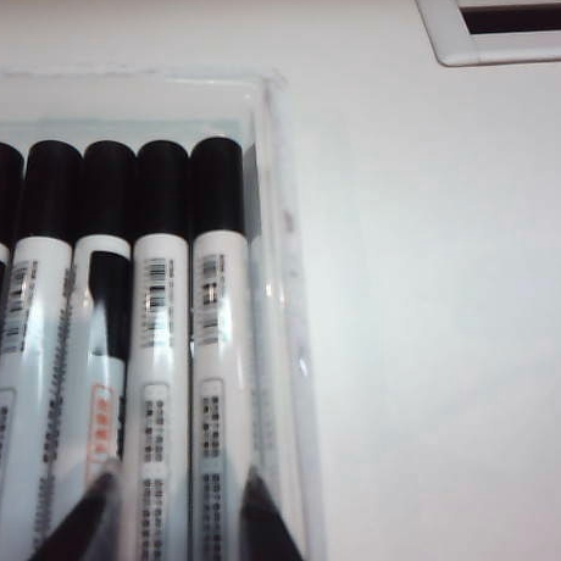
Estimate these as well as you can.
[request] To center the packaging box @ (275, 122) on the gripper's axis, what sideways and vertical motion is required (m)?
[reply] Right by 0.022 metres / up by 0.033 metres.
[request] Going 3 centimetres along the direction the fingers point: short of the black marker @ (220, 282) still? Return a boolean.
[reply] True
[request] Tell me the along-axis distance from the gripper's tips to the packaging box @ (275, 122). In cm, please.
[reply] Approximately 12.1 centimetres.
